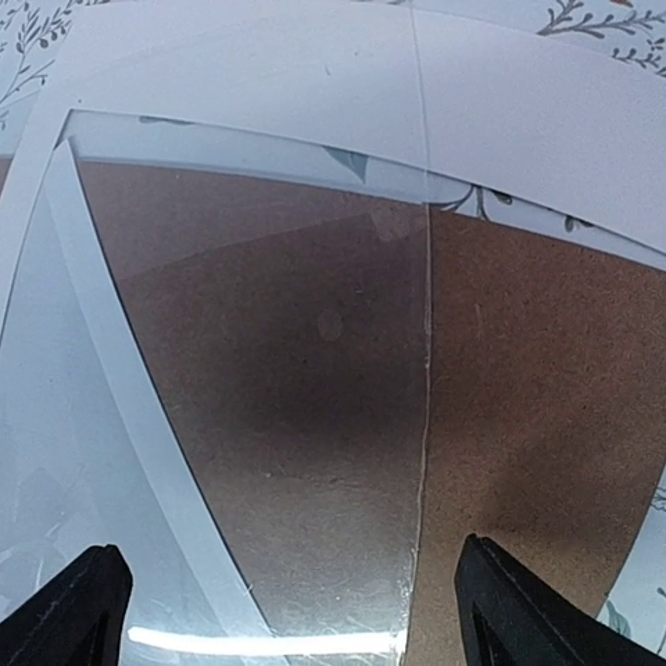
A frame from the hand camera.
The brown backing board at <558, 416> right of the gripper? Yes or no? Yes.
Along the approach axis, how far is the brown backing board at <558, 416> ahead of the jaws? 0.7 in.
